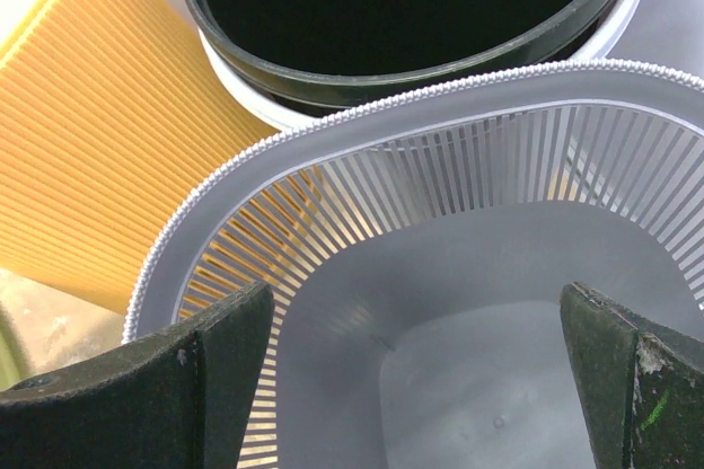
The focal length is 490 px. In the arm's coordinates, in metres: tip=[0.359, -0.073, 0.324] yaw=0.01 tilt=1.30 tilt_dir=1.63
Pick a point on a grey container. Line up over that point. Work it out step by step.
Grey container: at (441, 88)
Going straight down, the gripper lands at: (480, 393)
Gap right in the picture ≈ 0.009 m (measured parallel to the ground, though from here the point appears left of the landing spot)
Gap up in the picture ≈ 0.086 m
Picture right, in the arm's axes = (cos(yaw), sin(yaw)) = (cos(0.01), sin(0.01)) = (1.000, 0.010)
Picture up, in the arm's axes = (-sin(yaw), cos(yaw)) = (-0.010, 1.000)
Move = gap right × picture right + gap up × picture up = 0.009 × (1.000, 0.010) + 0.086 × (-0.010, 1.000) = (0.008, 0.086) m
Target = tip + move = (0.359, -0.073) + (0.008, 0.086) = (0.367, 0.013) m
Length of the move = √(0.008² + 0.086²) = 0.086 m
Lined up already (within 0.02 m)? 0.086 ≥ 0.02, so no
